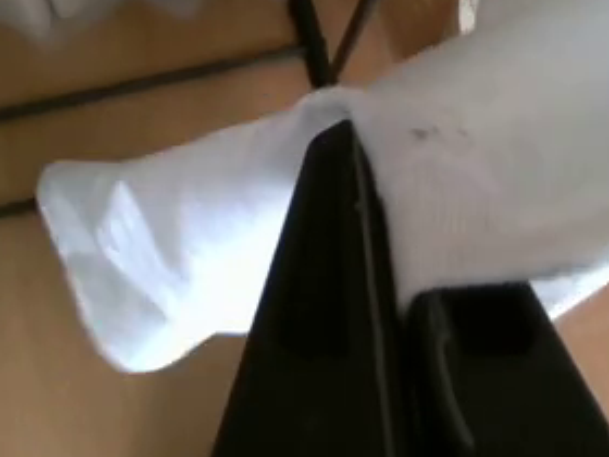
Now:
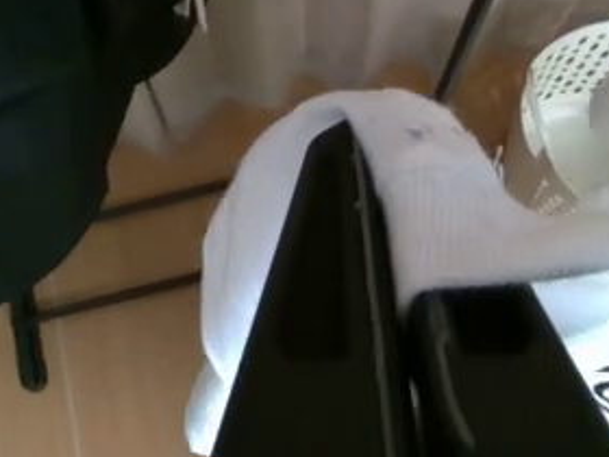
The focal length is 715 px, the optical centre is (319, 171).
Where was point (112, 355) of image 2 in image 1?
out of view
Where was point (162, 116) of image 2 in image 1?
[50, 2]
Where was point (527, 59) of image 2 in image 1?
out of view
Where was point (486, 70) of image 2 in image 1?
out of view
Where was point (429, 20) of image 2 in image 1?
out of view
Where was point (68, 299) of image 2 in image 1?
out of view
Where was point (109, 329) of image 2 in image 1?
out of view
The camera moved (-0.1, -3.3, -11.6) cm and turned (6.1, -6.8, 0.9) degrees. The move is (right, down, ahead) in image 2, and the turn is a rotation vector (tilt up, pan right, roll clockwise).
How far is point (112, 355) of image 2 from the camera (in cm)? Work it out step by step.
Match in image 1: out of view, so can't triangulate
Estimated depth: about 131.5 cm
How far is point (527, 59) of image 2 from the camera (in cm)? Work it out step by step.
Match in image 1: out of view, so can't triangulate
Estimated depth: about 157.3 cm
